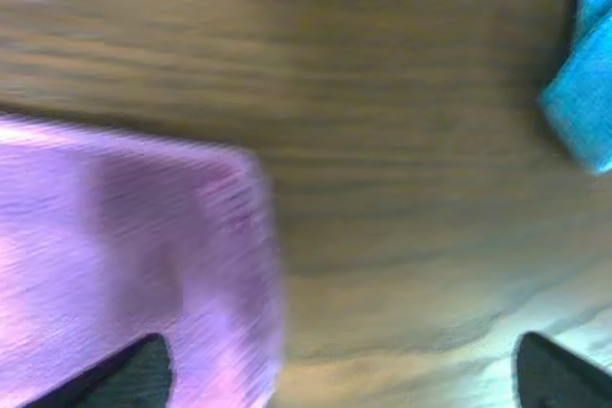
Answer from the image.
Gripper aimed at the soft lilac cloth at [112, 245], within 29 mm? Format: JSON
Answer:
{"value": false}
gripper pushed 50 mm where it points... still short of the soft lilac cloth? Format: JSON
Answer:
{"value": false}
